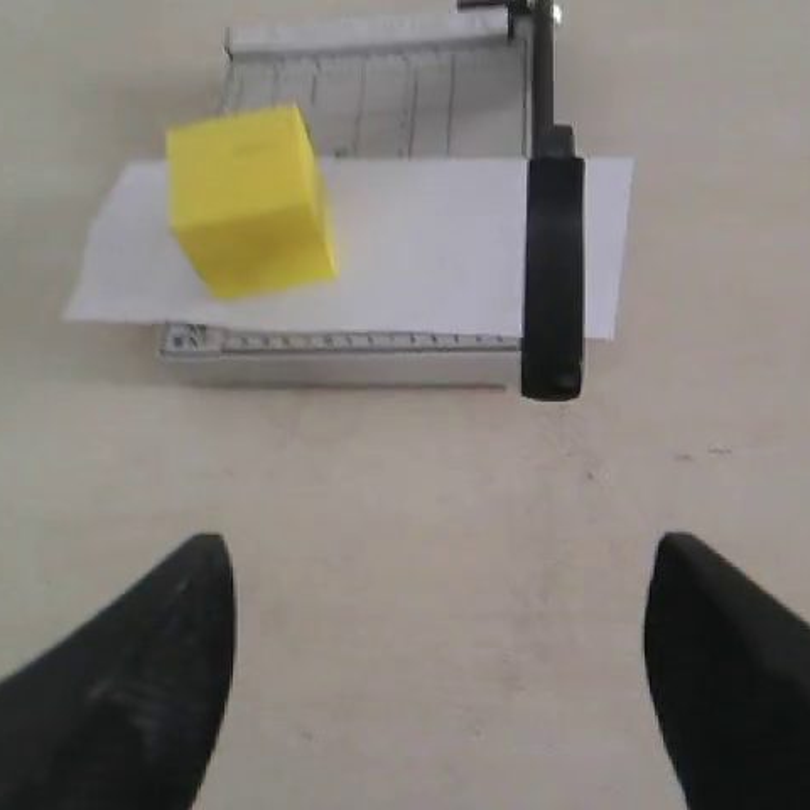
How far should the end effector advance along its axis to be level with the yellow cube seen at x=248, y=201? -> about 10.0 in
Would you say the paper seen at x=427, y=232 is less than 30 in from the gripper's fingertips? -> yes
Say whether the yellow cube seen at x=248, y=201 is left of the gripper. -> yes
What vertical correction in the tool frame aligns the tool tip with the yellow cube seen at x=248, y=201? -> up: 0.6 in
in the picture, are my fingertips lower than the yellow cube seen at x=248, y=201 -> yes
